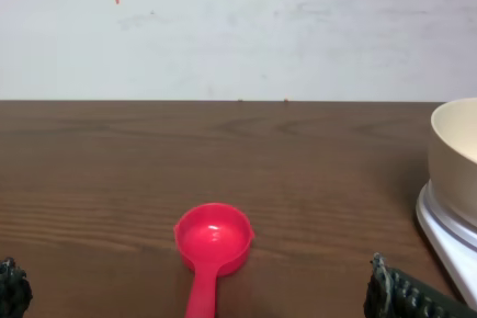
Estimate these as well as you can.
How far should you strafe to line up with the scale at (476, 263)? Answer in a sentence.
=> The left/right gap between the gripper fingers and the scale at (476, 263) measures 8.3 in to the right.
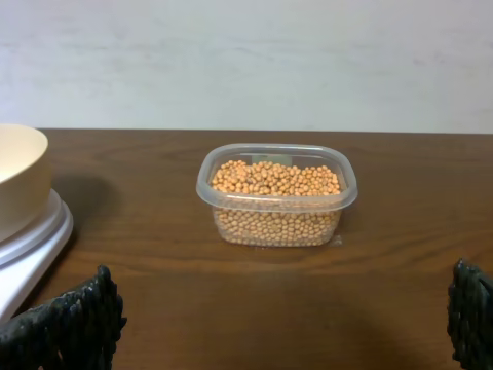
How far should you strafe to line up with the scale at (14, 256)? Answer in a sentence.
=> The left/right gap between the gripper fingers and the scale at (14, 256) measures 9.0 in to the left.
